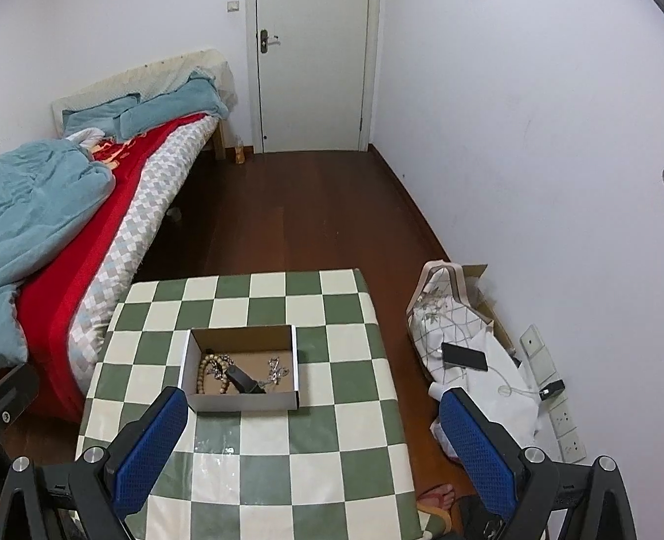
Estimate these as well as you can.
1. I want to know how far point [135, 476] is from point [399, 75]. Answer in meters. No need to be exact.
Somewhere around 2.06 meters.
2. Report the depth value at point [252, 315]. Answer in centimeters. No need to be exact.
Approximately 57 centimeters.
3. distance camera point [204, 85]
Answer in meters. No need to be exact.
About 1.66 meters.
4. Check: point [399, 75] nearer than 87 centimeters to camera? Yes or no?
no
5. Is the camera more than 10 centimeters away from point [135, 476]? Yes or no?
no
